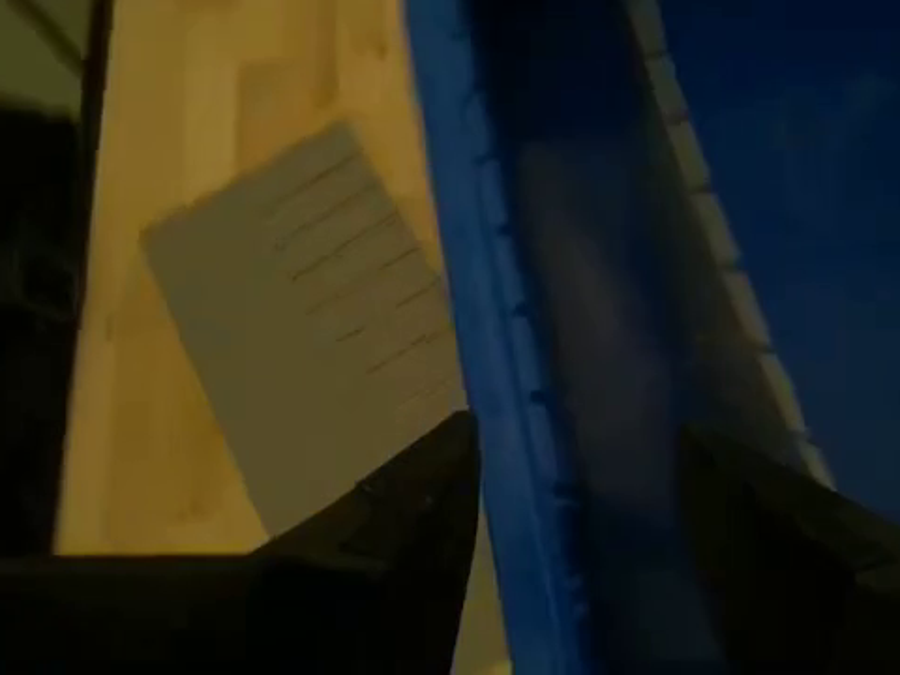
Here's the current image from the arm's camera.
lateral gap to the grey slotted board near 300,308 ... left: 6.8 inches
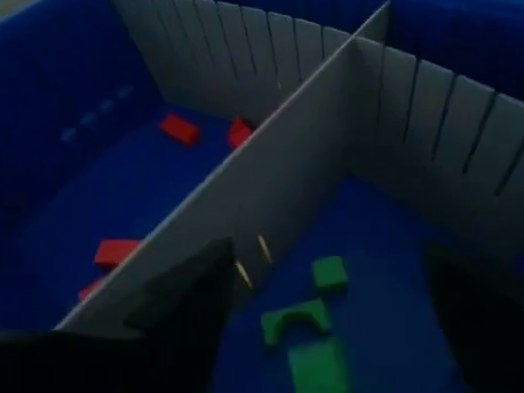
lateral gap to the grey divider near 275,176 ... left: 1.2 inches
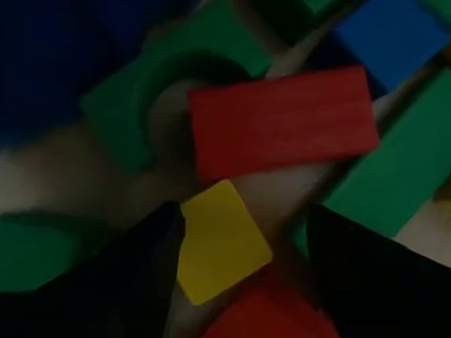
lateral gap to the rounded red block near 264,318 ... right: 0.3 inches
